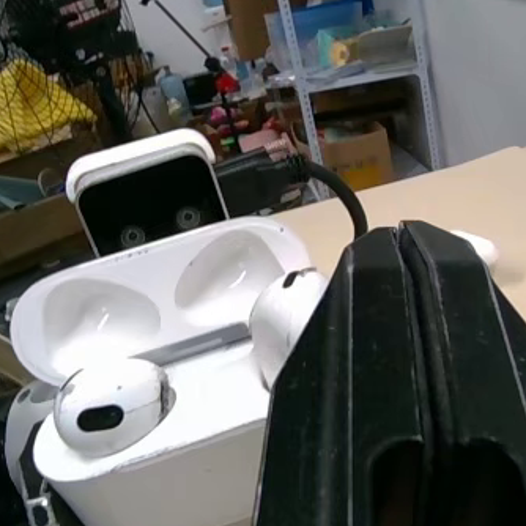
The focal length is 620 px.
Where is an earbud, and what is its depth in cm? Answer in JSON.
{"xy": [115, 402], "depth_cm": 10.4}
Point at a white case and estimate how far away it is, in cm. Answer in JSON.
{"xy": [181, 482], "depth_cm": 11.0}
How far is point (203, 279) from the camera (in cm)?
12.4
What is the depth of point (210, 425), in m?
0.109
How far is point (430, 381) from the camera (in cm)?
6.2
